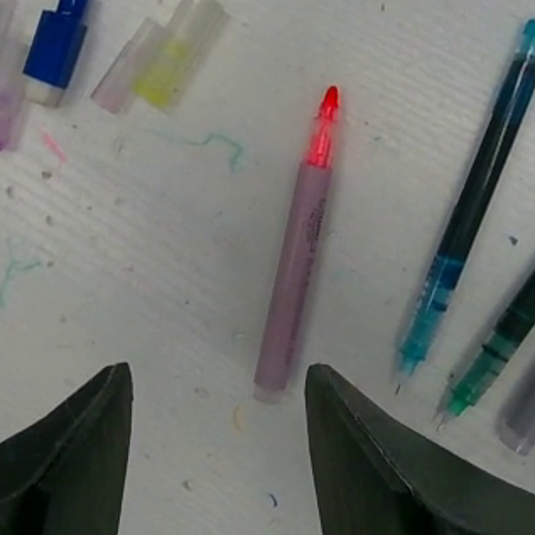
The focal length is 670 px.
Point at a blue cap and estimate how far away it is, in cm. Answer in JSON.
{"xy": [61, 31], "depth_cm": 21.5}
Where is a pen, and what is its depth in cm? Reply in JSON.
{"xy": [515, 95], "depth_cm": 19.7}
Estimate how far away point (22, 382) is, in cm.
24.7
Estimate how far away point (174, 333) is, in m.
0.234
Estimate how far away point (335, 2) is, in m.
0.210
